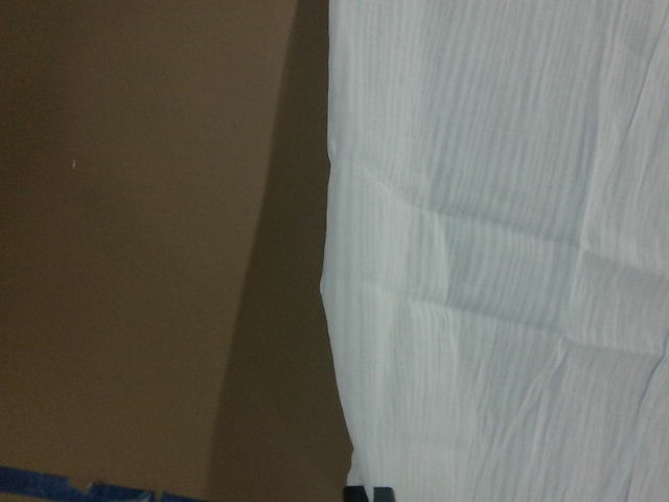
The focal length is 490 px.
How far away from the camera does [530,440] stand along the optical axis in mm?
230

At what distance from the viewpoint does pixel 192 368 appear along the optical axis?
20.5 cm

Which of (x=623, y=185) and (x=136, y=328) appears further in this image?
(x=623, y=185)

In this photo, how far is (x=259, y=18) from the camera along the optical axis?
21.1 cm

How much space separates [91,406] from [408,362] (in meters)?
0.134

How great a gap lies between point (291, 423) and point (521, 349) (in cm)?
11.2

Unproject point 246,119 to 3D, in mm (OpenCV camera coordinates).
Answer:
(-38, -58, 210)

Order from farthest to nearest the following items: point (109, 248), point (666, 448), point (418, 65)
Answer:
point (666, 448) > point (418, 65) > point (109, 248)

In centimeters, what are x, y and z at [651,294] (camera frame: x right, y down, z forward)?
(15.8, 2.0, 24.2)

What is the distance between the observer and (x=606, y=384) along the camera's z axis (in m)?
0.237

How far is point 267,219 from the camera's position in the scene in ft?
0.691

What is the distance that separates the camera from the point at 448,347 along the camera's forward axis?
0.731 feet

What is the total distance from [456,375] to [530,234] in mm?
76

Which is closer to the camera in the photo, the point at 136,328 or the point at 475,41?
the point at 136,328

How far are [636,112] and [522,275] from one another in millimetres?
103

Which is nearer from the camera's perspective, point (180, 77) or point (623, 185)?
point (180, 77)

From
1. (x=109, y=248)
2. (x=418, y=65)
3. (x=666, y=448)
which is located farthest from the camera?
(x=666, y=448)

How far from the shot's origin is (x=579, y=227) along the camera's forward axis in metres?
0.235

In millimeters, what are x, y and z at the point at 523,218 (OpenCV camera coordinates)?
(89, -17, 231)

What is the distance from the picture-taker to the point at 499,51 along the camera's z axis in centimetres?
23.0

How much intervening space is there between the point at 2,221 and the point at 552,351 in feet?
0.808

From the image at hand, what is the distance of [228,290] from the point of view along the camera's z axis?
0.208 meters

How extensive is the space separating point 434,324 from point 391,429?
50mm
